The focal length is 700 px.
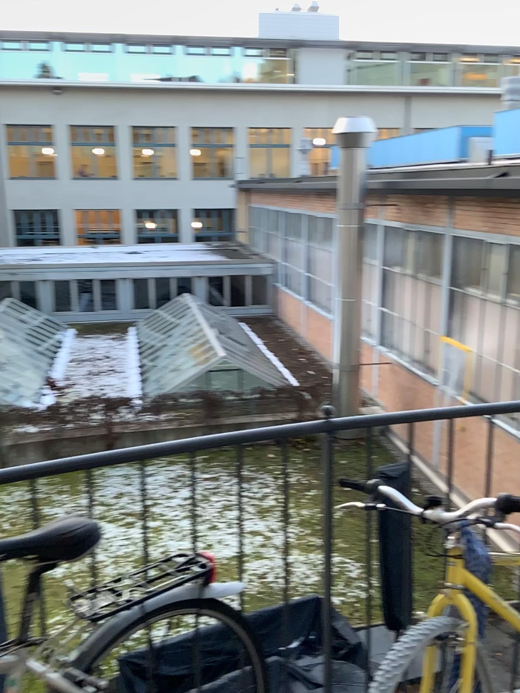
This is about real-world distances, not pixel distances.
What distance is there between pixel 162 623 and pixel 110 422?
0.50 metres

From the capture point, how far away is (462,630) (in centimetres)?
180

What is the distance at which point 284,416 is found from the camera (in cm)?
182

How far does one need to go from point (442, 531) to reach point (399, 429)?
0.29 meters

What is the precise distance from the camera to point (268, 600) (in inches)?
74.3

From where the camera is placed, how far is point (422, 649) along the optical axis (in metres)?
1.75

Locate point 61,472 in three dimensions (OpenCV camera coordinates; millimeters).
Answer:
(-458, 290, 1604)

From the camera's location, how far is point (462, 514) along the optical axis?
5.53 ft

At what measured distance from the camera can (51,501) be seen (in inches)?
63.1

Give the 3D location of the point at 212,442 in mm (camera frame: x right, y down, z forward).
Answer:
(-119, 241, 1741)

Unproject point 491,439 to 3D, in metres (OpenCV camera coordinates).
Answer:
(0.67, 0.27, 2.01)

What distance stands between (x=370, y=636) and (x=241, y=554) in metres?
0.49

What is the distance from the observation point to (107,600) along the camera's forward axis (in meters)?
1.61

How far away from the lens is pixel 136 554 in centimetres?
169

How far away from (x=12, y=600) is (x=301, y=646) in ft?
2.84

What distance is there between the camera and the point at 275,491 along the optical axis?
1842 mm
